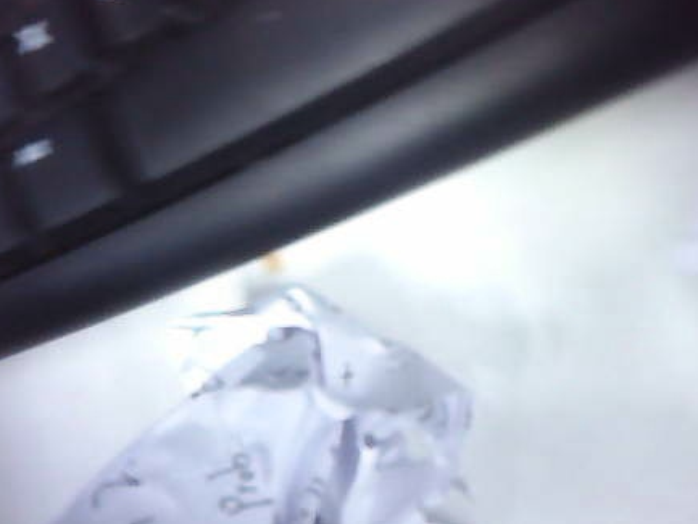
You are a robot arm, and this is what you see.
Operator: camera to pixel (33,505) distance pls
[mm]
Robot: 155 mm.
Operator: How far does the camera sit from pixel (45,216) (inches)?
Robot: 4.9 in.
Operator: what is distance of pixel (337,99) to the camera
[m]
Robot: 0.103 m.
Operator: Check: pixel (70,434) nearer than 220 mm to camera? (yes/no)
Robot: Yes.
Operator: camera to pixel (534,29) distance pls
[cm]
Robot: 9.3 cm.
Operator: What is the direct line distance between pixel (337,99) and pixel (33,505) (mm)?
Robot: 111 mm.
